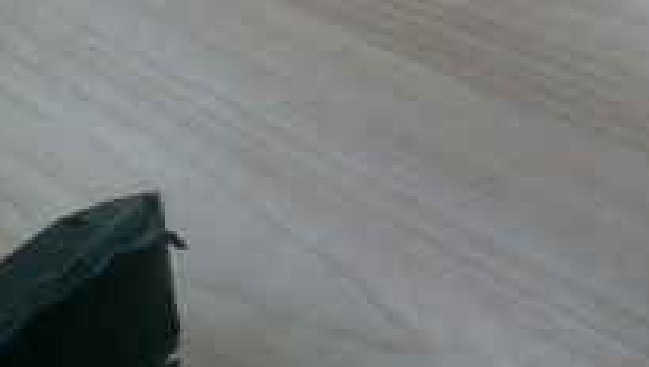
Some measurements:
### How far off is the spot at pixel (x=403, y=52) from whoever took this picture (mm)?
130 mm

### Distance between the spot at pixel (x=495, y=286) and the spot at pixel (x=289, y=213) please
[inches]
1.4 in

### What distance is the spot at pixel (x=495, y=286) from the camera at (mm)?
107 mm

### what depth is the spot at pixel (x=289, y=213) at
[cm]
11.6 cm

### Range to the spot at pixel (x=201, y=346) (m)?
0.107 m

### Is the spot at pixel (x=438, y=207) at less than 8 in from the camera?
yep

